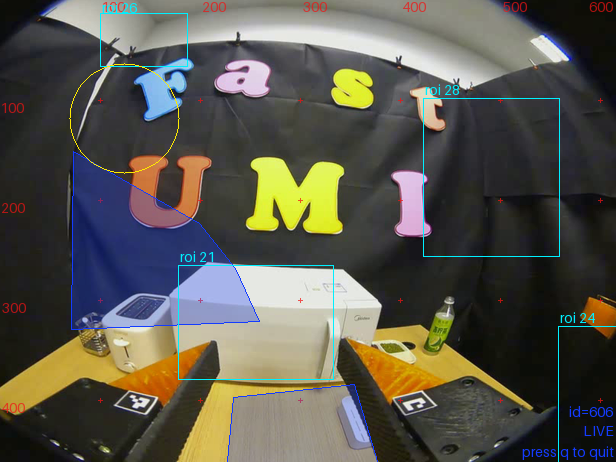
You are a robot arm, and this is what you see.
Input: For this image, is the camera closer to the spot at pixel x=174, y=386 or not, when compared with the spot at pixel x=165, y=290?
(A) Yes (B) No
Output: (A)
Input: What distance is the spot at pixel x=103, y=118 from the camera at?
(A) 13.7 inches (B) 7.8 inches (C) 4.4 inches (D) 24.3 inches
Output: (D)
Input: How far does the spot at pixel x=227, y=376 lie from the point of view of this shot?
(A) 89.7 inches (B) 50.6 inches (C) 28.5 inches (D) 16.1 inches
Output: (D)
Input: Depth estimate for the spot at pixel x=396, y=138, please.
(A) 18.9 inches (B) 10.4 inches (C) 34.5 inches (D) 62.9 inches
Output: (C)
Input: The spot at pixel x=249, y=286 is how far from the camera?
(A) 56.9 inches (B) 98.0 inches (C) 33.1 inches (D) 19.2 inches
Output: (D)
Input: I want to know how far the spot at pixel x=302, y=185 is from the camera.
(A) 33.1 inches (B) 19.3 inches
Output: (A)
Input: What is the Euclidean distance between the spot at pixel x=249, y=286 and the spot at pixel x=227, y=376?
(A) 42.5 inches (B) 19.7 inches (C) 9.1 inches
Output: (C)
